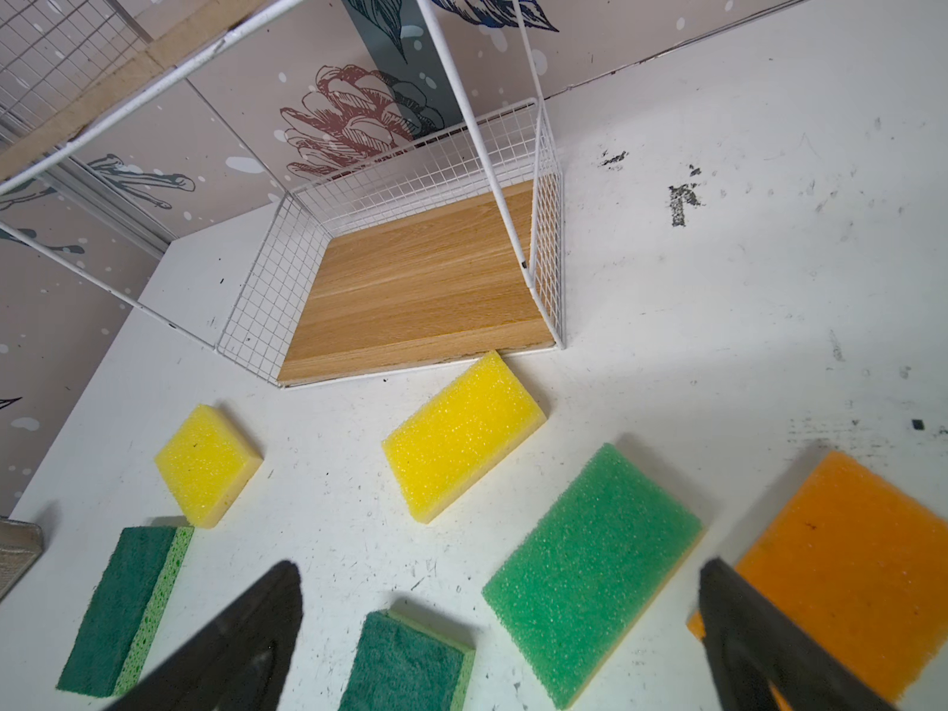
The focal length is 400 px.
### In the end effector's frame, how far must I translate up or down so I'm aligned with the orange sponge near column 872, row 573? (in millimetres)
83 millimetres down

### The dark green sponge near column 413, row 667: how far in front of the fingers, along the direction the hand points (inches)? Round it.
3 inches

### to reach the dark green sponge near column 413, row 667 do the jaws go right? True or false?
false

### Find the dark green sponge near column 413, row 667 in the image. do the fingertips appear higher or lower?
higher

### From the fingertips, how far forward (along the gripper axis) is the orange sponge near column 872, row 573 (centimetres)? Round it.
6 centimetres

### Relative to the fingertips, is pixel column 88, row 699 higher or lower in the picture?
lower

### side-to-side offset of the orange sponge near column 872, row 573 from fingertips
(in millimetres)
175 millimetres to the right

